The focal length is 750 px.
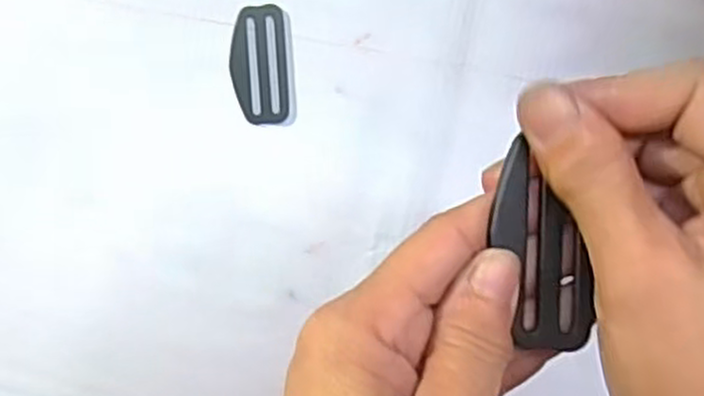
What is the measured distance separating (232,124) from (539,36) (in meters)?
0.158

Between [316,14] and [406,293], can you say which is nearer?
[406,293]

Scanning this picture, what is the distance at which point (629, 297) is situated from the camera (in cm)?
18.7

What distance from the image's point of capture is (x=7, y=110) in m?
0.383

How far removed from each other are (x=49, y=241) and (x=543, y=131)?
11.40 inches

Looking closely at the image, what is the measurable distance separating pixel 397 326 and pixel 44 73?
0.908 feet

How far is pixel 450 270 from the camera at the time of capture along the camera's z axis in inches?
7.99

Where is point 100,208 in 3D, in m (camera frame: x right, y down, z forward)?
(-0.136, 0.005, 0.391)

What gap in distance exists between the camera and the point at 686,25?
0.372m

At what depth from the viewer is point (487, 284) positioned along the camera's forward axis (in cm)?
20.1

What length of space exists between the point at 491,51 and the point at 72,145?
0.730ft

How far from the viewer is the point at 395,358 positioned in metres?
0.190

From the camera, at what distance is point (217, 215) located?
38.7 centimetres

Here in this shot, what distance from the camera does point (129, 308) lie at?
0.396m

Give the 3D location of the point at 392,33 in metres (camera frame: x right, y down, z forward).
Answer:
(0.019, -0.084, 0.382)

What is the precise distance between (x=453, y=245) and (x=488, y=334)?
2.4cm

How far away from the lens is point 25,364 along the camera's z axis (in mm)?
405

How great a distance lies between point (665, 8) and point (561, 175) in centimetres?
21.3

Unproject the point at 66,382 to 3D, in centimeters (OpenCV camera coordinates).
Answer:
(-15.9, 10.2, 40.6)
